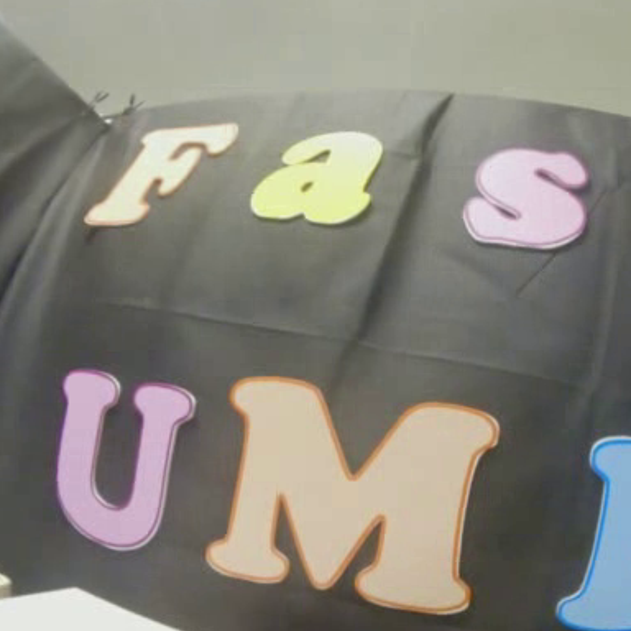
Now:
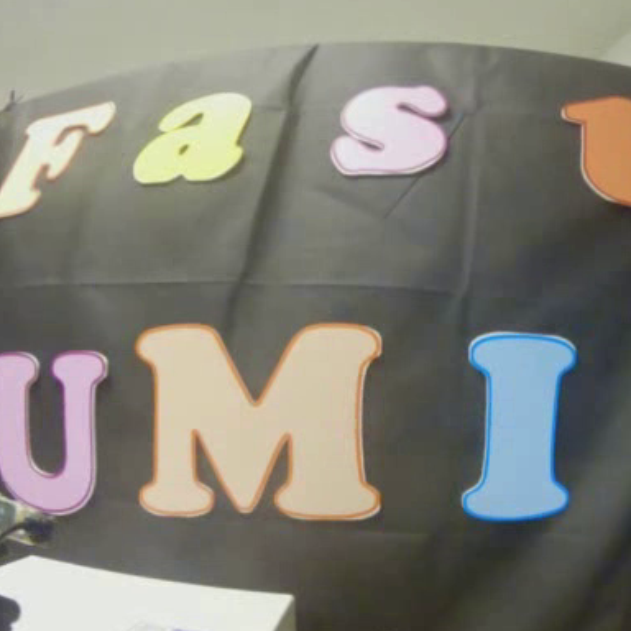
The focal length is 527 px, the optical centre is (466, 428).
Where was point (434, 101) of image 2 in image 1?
[575, 171]
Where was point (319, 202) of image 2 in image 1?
[446, 267]
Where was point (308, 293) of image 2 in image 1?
[424, 366]
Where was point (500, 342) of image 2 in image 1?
[623, 447]
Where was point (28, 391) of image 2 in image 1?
[104, 416]
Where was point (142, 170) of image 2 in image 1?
[260, 202]
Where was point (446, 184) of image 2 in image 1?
[582, 266]
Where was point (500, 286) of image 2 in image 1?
[630, 386]
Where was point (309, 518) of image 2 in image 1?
[391, 606]
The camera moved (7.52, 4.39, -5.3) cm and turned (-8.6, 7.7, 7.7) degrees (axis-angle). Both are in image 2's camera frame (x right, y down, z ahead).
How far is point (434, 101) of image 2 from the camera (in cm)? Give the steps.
Same point in image 1: (575, 171)
Lens distortion: too large to triangulate
Estimated depth ≈ 86.7 cm
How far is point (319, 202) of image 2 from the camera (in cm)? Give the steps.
Same point in image 1: (446, 267)
Lens distortion: too large to triangulate
Estimated depth ≈ 85.8 cm
